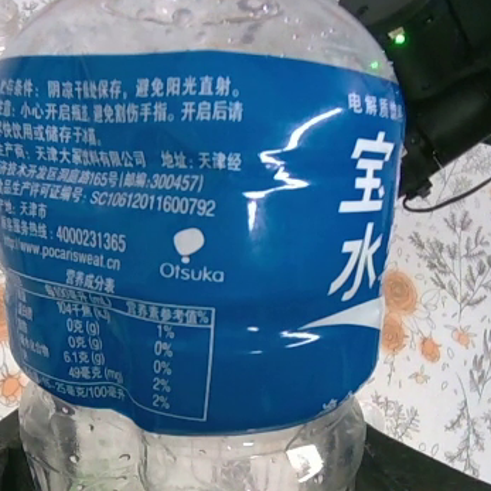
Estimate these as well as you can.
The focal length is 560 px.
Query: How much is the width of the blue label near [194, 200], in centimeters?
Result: 5.4 centimeters.
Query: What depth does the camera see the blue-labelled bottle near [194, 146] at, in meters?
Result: 0.062 meters.
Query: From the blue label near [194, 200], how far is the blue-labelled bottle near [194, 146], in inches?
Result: 0.2 inches.
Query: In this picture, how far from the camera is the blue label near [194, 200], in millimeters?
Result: 63 millimeters.
